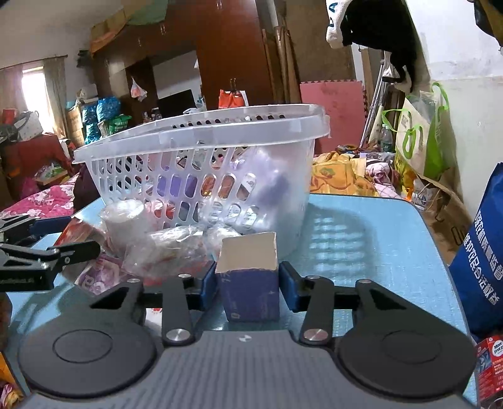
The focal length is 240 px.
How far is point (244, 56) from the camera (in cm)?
200.1
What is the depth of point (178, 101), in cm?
274.1
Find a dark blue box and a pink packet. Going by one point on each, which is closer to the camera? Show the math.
Dark blue box: pixel (251, 292), depth ~ 11.7 cm
Pink packet: pixel (97, 277), depth ~ 16.9 cm
Compare the depths: 11.7 < 16.9
Closer: dark blue box
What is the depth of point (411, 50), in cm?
71.7
